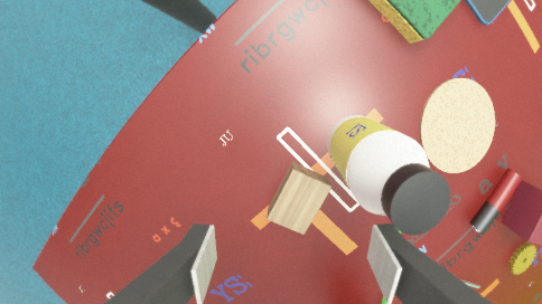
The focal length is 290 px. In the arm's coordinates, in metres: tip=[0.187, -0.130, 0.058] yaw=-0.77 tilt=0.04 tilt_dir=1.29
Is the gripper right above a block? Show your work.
Block: at (298, 198)
Spot straight below the gripper: (291, 196)
Error right in the picture ≈ 0.006 m
Error up in the picture ≈ -0.002 m
Picture right, in the arm's axes = (cos(yaw), sin(yaw)) = (cos(-0.77), sin(-0.77)) = (0.718, -0.696)
Picture up, in the arm's axes = (-sin(yaw), cos(yaw)) = (0.696, 0.718)
Move = error right × picture right + error up × picture up = 0.006 × (0.718, -0.696) + (-0.002) × (0.696, 0.718) = (0.003, -0.006) m
Goal = tip + move = (0.187, -0.130) + (0.003, -0.006) = (0.190, -0.136) m
Distance to move = √(0.003² + (-0.006)²) = 0.007 m
Lined up (within 0.02 m)? 0.007 < 0.02, so yes
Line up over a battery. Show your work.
Battery: at (495, 201)
Spot straight below the gripper: (291, 196)
Error right in the picture ≈ 0.208 m
Error up in the picture ≈ -0.017 m
Picture right, in the arm's axes = (cos(yaw), sin(yaw)) = (cos(-0.77), sin(-0.77)) = (0.718, -0.696)
Picture up, in the arm's axes = (-sin(yaw), cos(yaw)) = (0.696, 0.718)
Move = error right × picture right + error up × picture up = 0.208 × (0.718, -0.696) + (-0.017) × (0.696, 0.718) = (0.138, -0.157) m
Goal = tip + move = (0.187, -0.130) + (0.138, -0.157) = (0.325, -0.287) m
Distance to move = √(0.138² + (-0.157)²) = 0.209 m
Lined up to begin with (within 0.02 m)? 0.209 ≥ 0.02, so no
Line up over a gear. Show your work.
Gear: at (522, 258)
Spot straight below the gripper: (291, 196)
Error right in the picture ≈ 0.301 m
Error up in the picture ≈ -0.109 m
Picture right, in the arm's axes = (cos(yaw), sin(yaw)) = (cos(-0.77), sin(-0.77)) = (0.718, -0.696)
Picture up, in the arm's axes = (-sin(yaw), cos(yaw)) = (0.696, 0.718)
Move = error right × picture right + error up × picture up = 0.301 × (0.718, -0.696) + (-0.109) × (0.696, 0.718) = (0.140, -0.288) m
Goal = tip + move = (0.187, -0.130) + (0.140, -0.288) = (0.327, -0.418) m
Distance to move = √(0.140² + (-0.288)²) = 0.320 m
Lined up to begin with (within 0.02 m)? 0.320 ≥ 0.02, so no
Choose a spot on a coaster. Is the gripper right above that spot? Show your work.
Coaster: at (457, 125)
Spot straight below the gripper: (291, 196)
Error right in the picture ≈ 0.151 m
Error up in the picture ≈ 0.055 m
Picture right, in the arm's axes = (cos(yaw), sin(yaw)) = (cos(-0.77), sin(-0.77)) = (0.718, -0.696)
Picture up, in the arm's axes = (-sin(yaw), cos(yaw)) = (0.696, 0.718)
Move = error right × picture right + error up × picture up = 0.151 × (0.718, -0.696) + 0.055 × (0.696, 0.718) = (0.147, -0.066) m
Goal = tip + move = (0.187, -0.130) + (0.147, -0.066) = (0.334, -0.196) m
Distance to move = √(0.147² + (-0.066)²) = 0.161 m
Lined up (within 0.02 m)? 0.161 ≥ 0.02, so no
